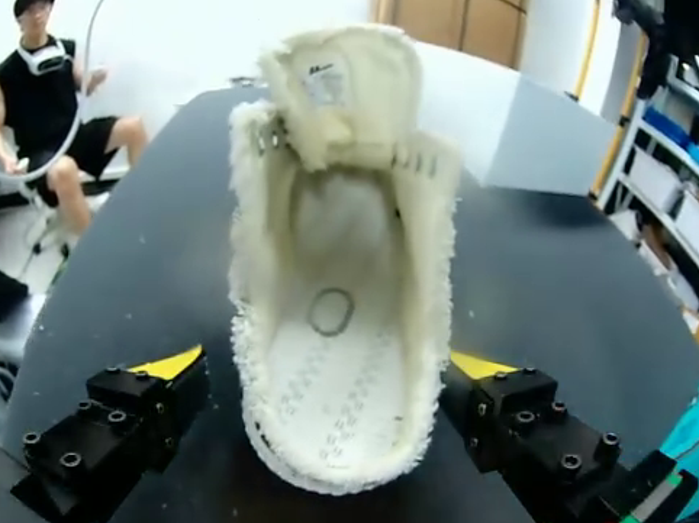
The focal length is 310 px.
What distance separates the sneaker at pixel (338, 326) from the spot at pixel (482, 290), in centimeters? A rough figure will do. About 11 centimeters apart.
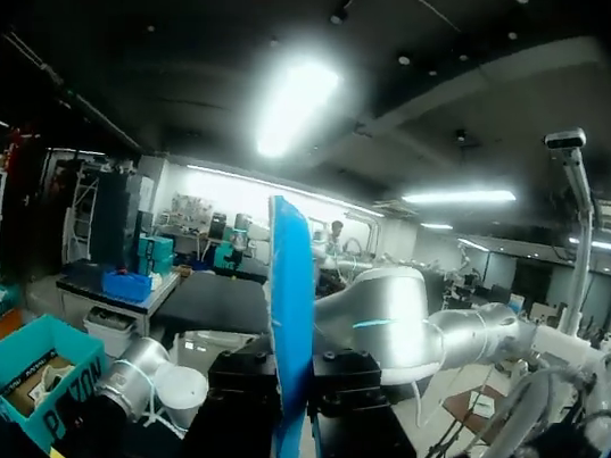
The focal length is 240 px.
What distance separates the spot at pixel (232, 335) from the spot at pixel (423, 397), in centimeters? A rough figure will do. About 192 centimeters apart.
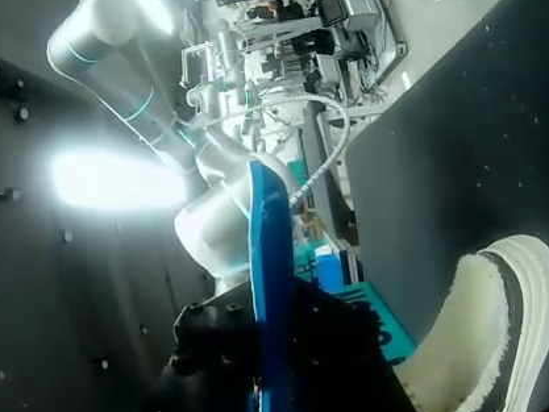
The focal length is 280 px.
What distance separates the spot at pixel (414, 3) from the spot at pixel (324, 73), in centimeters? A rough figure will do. About 175 centimeters apart.
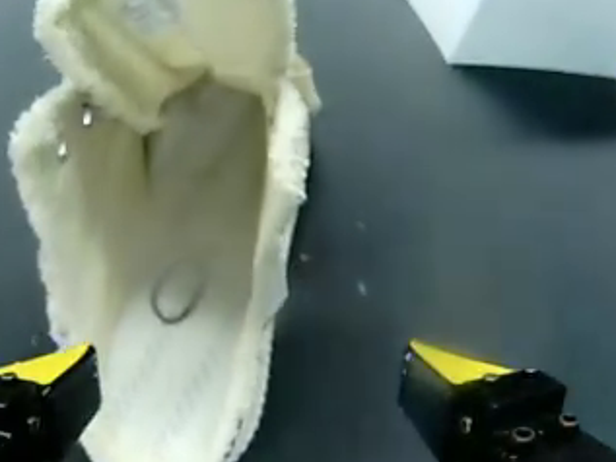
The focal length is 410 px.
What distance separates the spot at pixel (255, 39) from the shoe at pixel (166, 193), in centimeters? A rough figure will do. About 10 centimeters apart.
